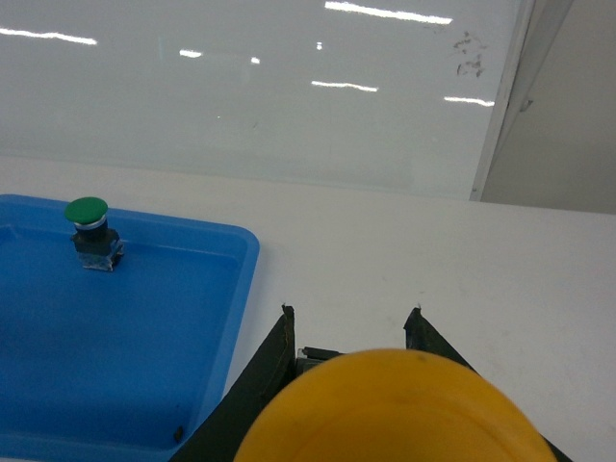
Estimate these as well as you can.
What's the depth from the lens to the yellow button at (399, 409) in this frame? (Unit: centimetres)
Approx. 6.4 cm.
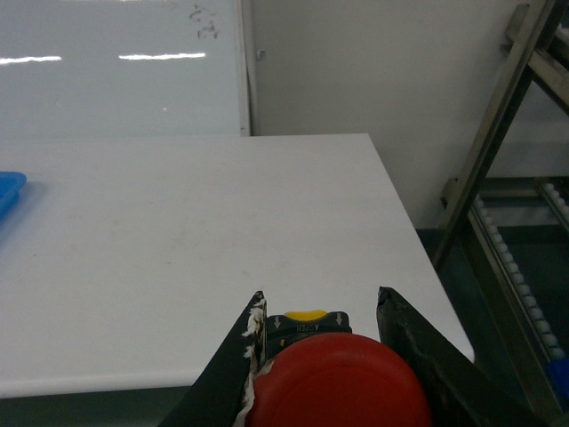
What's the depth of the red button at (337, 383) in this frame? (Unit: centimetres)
Approx. 6.6 cm.
